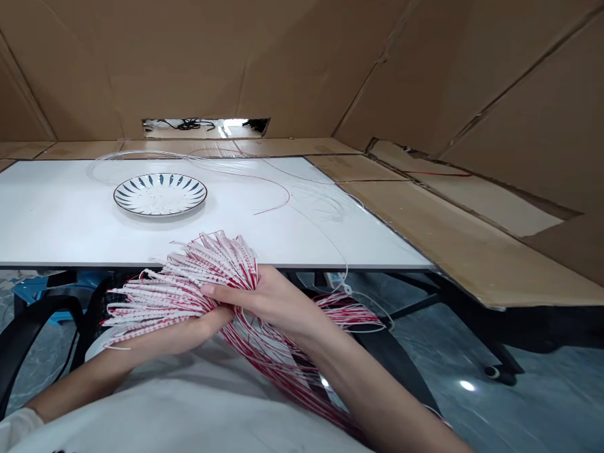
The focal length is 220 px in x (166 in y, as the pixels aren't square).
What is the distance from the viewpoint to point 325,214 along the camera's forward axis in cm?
47.6

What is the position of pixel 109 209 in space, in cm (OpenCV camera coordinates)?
(-33.1, -4.0, 30.0)

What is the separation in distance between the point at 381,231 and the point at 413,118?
1.279 feet

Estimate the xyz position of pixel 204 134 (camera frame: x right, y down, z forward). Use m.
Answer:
(-0.297, -0.425, 0.686)

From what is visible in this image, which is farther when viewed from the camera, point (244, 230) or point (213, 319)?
point (244, 230)

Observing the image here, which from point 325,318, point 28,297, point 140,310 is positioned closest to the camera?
point 140,310

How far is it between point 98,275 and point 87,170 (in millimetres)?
397

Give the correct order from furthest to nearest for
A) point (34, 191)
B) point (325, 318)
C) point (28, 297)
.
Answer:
1. point (28, 297)
2. point (34, 191)
3. point (325, 318)

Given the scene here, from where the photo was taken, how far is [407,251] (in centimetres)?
45.1

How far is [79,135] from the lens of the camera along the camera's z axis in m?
0.427

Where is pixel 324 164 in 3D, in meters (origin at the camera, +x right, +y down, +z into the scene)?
(0.055, -0.219, 0.676)

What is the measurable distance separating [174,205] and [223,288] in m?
0.243

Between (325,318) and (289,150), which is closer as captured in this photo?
(325,318)

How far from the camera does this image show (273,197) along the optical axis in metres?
0.482

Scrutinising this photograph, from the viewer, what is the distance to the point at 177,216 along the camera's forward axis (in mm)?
343

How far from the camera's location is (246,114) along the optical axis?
2.187ft

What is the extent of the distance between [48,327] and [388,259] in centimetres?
115.6

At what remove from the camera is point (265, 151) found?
670mm

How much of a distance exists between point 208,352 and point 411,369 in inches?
11.15

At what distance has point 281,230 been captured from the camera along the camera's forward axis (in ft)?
1.334

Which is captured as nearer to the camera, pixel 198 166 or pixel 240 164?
pixel 198 166

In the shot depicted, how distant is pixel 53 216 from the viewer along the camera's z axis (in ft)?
0.772

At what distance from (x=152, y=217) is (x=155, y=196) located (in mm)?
71
